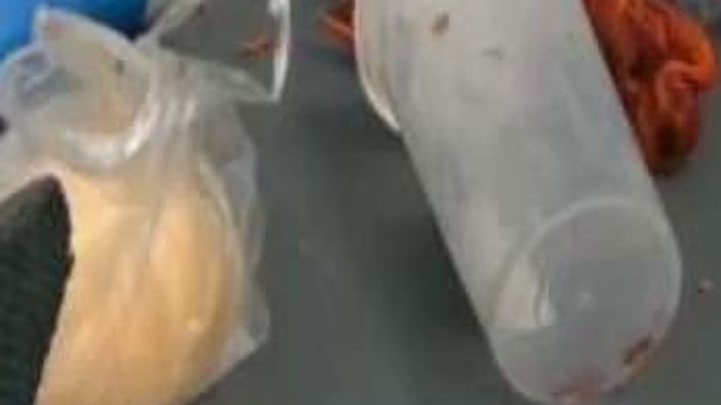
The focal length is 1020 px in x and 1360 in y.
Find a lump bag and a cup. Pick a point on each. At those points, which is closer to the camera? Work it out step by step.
Lump bag: pixel (119, 266), depth ≈ 25.8 cm
Cup: pixel (505, 160), depth ≈ 28.6 cm
Depths: 25.8 < 28.6
Answer: lump bag
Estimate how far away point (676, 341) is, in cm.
31.9
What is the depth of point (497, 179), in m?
0.28
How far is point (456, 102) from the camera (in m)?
0.31
